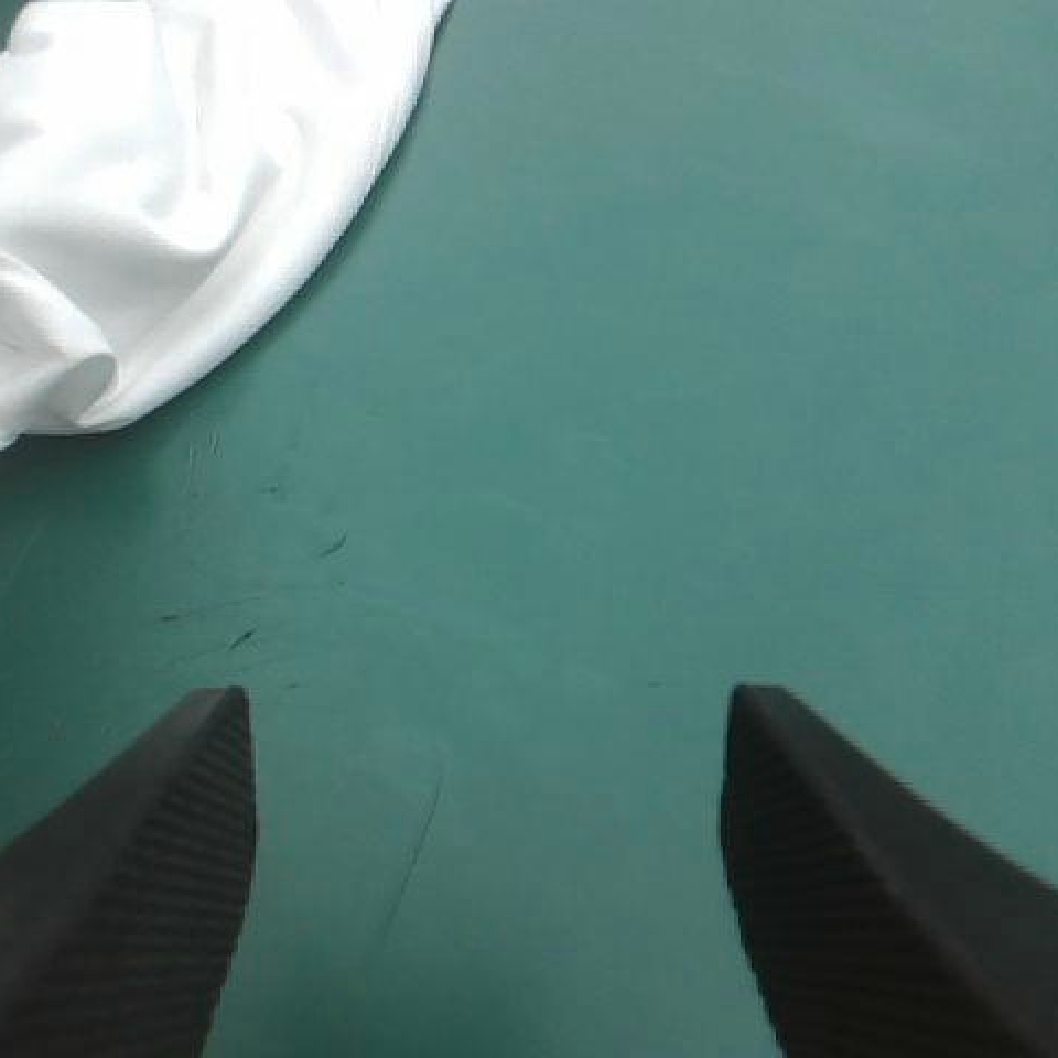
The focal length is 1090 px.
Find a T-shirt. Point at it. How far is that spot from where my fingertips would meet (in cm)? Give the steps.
Where the fingertips would meet: pixel (481, 764), depth ≈ 12.2 cm
T-shirt: pixel (34, 245), depth ≈ 26.4 cm
Forward = object depth - fingertip depth = 26.4 - 12.2 = 14.2 cm
Right of the fingertips ≈ -10.6 cm
Down from the fingertips ≈ -8.8 cm
Straight-line distance = sqrt(forward^2 + right^2 + down^2) = sqrt(14.2^2 + (-10.6)^2 + (-8.8)^2) = 19.8 cm
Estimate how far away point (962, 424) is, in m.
0.321
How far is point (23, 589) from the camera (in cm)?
26.9
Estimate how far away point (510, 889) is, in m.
0.249
